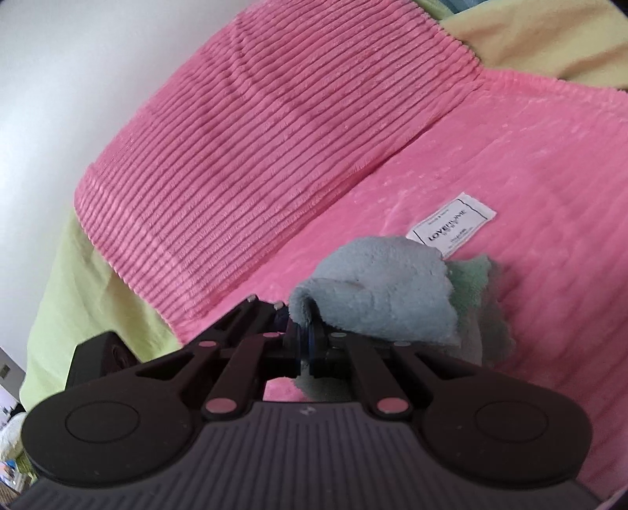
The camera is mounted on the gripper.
The distance between the lens and the point at (364, 380) is 6.9 centimeters.
Relative to the camera, the white tag at (451, 223) sits at a depth of 28.0 centimeters.
Looking through the camera, the point at (406, 468) is about 4.0 centimeters away.
The image puts the point at (156, 196) at a depth of 55.8 centimeters.
Measured from the camera, the point at (183, 362) is 7.8 centimeters away.
The point at (423, 157) is at a depth of 43.0 centimeters.
